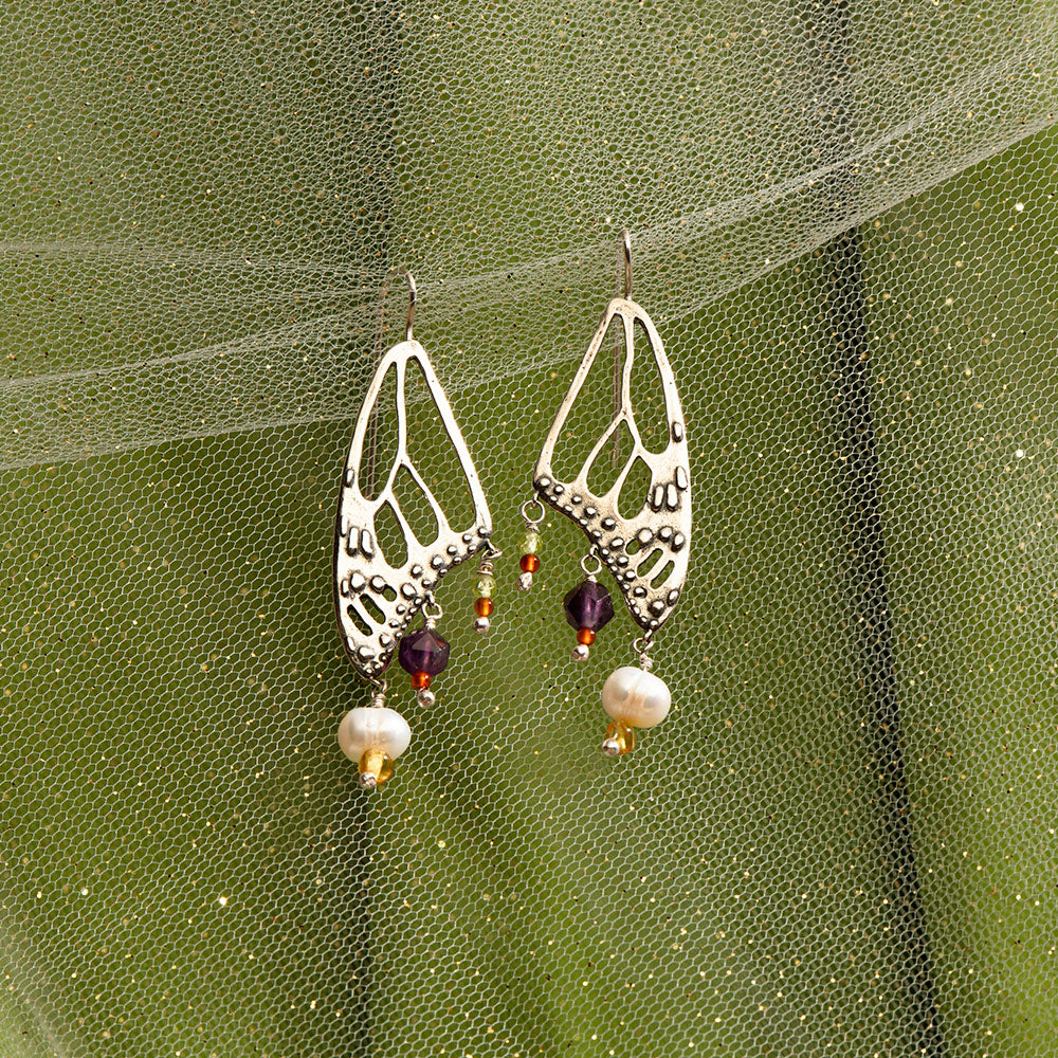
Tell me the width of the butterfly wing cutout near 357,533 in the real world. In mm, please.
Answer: 17
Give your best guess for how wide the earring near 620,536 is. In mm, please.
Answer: 18
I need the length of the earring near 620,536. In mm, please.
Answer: 58
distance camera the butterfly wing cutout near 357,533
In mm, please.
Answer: 208
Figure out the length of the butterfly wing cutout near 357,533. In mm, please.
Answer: 36
